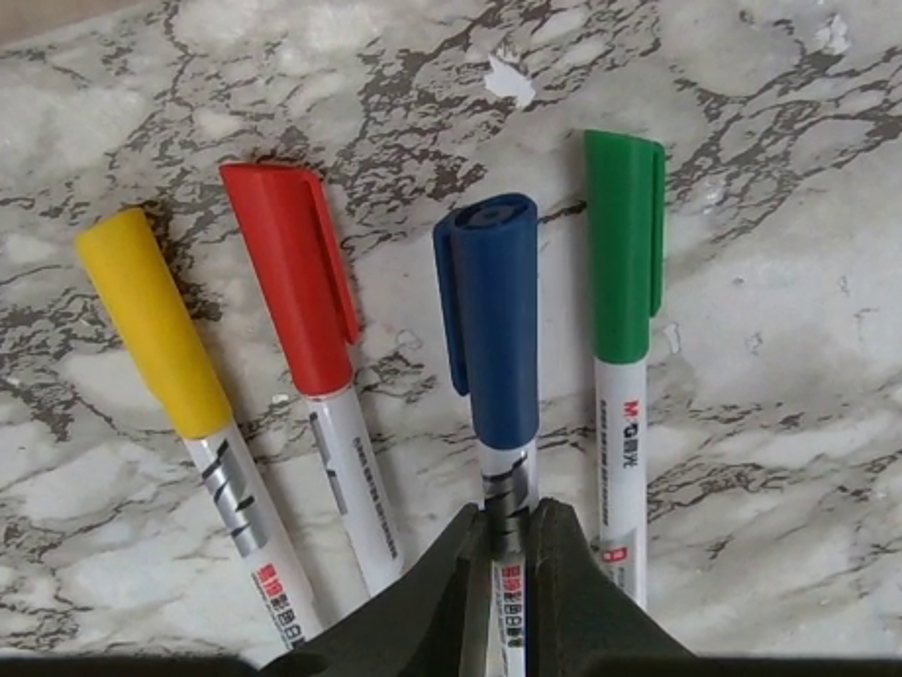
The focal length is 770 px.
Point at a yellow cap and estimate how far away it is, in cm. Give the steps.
Position in the image: (122, 258)
Edges: (104, 220), (211, 433)
Span in pixels = √((211 − 104)² + (433 − 220)²) = 238 px
Real span ≈ 4.1 cm
Depth = focal length × real span ÷ span in pixels = 770 × 4.1 ÷ 238 = 13.3 cm
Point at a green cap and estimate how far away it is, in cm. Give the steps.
Position in the image: (624, 163)
Edges: (624, 136), (624, 362)
Span in pixels = 362 − 136 = 226 px
Real span ≈ 4.0 cm
Depth = focal length × real span ÷ span in pixels = 770 × 4.0 ÷ 226 = 13.6 cm
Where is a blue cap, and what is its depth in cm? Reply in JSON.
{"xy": [489, 238], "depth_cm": 9.7}
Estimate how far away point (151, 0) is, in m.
0.117
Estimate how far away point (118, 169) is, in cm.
12.8
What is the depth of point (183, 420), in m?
0.141
